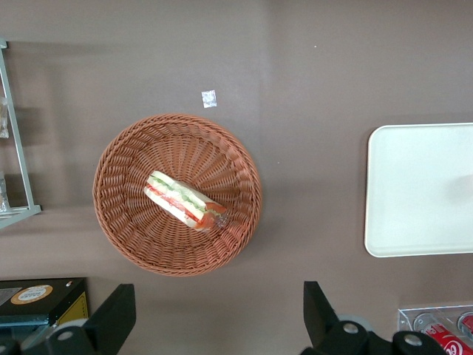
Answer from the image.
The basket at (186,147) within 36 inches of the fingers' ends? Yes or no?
Yes.
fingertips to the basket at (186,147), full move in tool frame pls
Left: 3.2 inches, up: 2.1 inches, forward: 15.1 inches.
